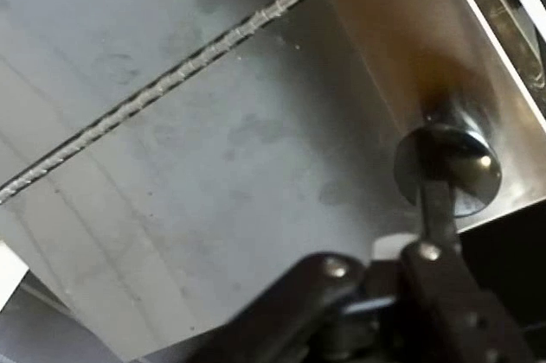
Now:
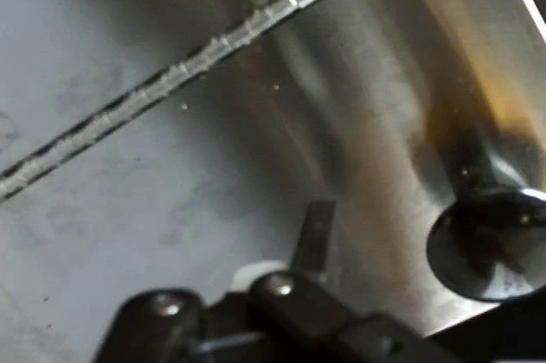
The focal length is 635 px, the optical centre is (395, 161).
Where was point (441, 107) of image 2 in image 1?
[410, 68]
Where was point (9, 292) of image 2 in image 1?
[128, 188]
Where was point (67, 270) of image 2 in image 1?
[165, 174]
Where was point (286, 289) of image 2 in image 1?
on the gripper
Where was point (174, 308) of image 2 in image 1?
on the gripper
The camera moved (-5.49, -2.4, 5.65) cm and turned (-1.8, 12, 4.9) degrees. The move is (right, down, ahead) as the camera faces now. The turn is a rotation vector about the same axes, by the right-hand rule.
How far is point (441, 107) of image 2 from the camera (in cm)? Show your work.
In image 1: (410, 68)
Lens distortion: small
Without the rotation = (410, 68) rotated by (1.8, -12, -4.9) degrees = (266, 50)
Shift in x = 266 − 441 = -175 px
Pixels from centre = 266 − 395 = -129 px
Depth = (focal length × move right − pixels from centre × move ahead) / shift = (635 × (-5.49) − (-129) × 5.65) / (-175) = (-3486.15 − (-728.85)) / (-175) = -2757.3 / (-175) = 15.8 cm
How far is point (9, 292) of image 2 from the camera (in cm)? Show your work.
In image 1: (128, 188)
Lens distortion: small
Without the rotation = (128, 188) rotated by (1.8, -12, -4.9) degrees = (-43, 202)
Shift in y = 202 − 292 = -90 px
Pixels from centre = 202 − 161 = 41 px
Depth = (focal length × move down − pixels from centre × move ahead) / shift = (635 × (-2.4) − 41 × 5.65) / (-90) = (-1524 − 231.65) / (-90) = -1755.65 / (-90) = 19.5 cm
